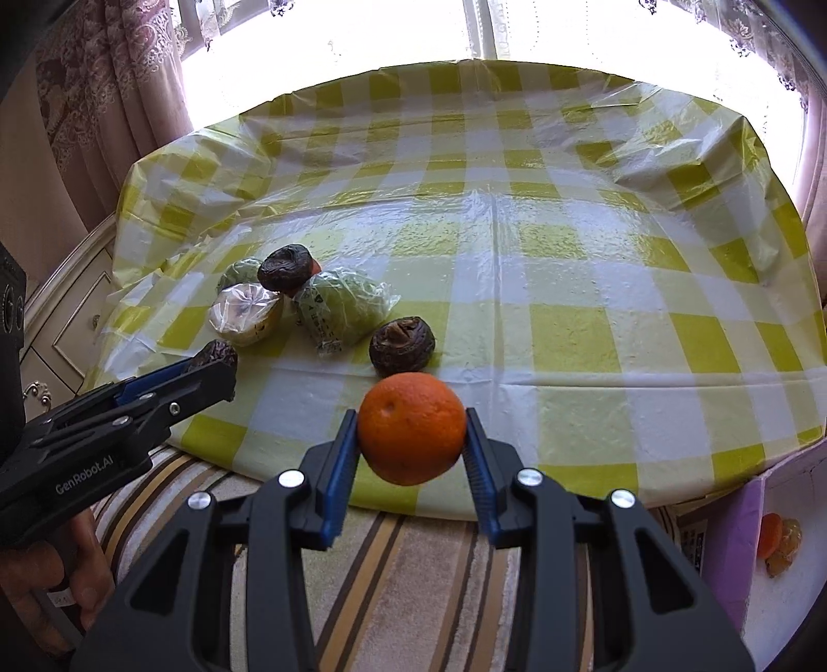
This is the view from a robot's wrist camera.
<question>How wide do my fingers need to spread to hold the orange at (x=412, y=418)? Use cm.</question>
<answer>3.6</answer>
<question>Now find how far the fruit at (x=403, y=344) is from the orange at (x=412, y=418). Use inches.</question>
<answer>3.2</answer>
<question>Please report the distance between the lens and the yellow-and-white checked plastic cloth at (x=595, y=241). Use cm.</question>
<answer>24.4</answer>
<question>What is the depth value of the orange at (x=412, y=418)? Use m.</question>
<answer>0.097</answer>
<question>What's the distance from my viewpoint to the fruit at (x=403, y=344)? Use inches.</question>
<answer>6.9</answer>
